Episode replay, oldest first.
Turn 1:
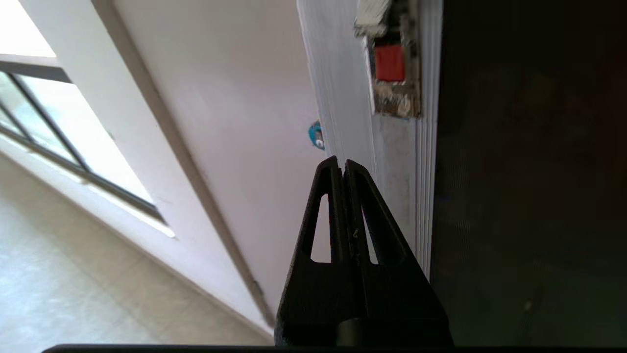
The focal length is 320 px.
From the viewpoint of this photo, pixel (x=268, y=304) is 51 inches away.
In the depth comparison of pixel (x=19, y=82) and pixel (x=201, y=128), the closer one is pixel (x=201, y=128).
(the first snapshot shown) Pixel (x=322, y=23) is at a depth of 7 inches.
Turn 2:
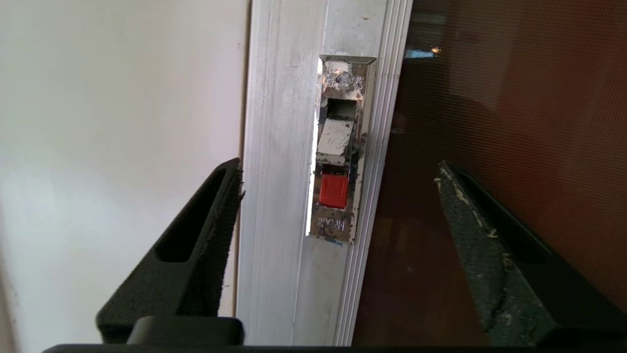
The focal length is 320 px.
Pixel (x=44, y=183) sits 22 inches from the camera.
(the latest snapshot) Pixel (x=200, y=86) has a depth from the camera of 17 inches.
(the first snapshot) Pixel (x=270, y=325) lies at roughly 53 inches from the camera.
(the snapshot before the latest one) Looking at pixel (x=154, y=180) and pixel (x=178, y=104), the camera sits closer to pixel (x=178, y=104).
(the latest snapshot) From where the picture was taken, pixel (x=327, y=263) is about 7 inches away.
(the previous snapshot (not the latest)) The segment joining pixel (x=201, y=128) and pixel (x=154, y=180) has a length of 17 inches.
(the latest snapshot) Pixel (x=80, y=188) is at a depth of 21 inches.
